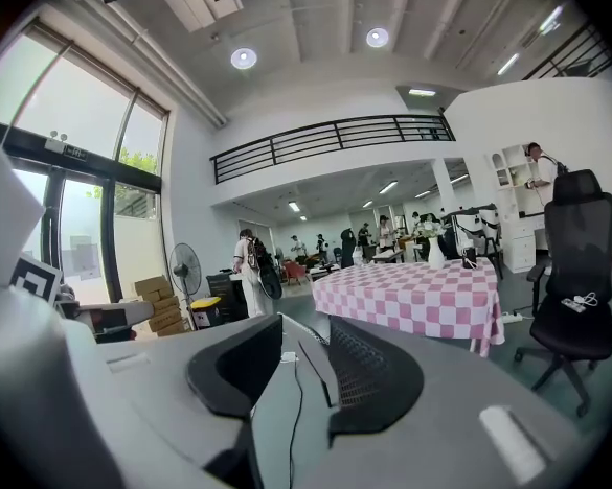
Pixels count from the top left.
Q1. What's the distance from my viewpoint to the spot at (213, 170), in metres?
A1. Approximately 3.53m

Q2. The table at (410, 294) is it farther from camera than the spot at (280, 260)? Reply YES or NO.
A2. NO

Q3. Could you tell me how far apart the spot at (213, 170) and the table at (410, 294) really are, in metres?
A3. Approximately 4.62m

